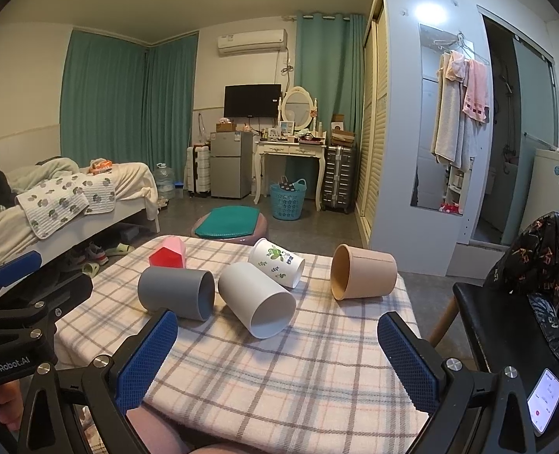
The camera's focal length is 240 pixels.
So is pixel (224, 48) further from the camera than 1.6 m, would you say? (Y/N)
Y
So is pixel (231, 408) further from the camera than 0.4 m, would you say? (Y/N)
N
So is pixel (307, 244) further from the camera than 3 m, would you say? (Y/N)
N
So is pixel (213, 140) further from the camera than 4 m, would you say? (Y/N)
N
So is pixel (425, 221) further from the camera than 0.7 m, would you say? (Y/N)
Y
So is pixel (350, 219) further from the camera than 1 m, would you say? (Y/N)
Y
I need to know if pixel (430, 356) is closer than 0.04 m to the camera. (Y/N)
N
